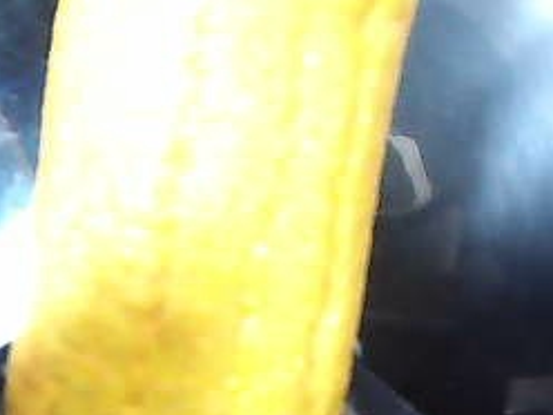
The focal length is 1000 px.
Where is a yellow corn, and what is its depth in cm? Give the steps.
Pixel: (226, 85)
Edges: (42, 125), (381, 167)
Size in pixels = √((381 − 42)² + (167 − 125)²) = 342 px
Actual size ≈ 3.5 cm
Depth = focal length × actual size / size in pixels = 1000 × 3.5 / 342 = 10.2 cm
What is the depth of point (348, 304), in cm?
10.5
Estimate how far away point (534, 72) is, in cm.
16.4
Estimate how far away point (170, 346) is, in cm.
9.9
